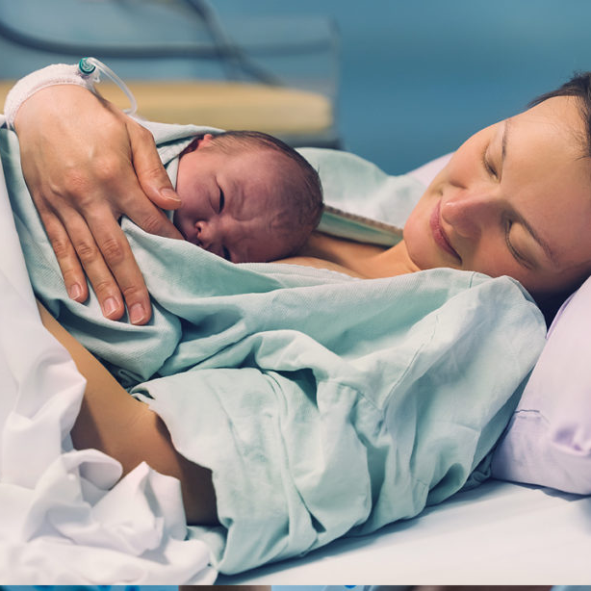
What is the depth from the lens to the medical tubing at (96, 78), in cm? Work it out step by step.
Edges: (78, 61), (137, 112)
Physical span parallel to the image plane ~ 9.4 cm
Apparent span = sqrt((137 - 78)**2 + (112 - 61)**2) = 78 px
Focal length ~ 770 px
Distance from the camera = focal length * physical span / apparent span = 770 * 9.4 / 78 = 92.8 cm
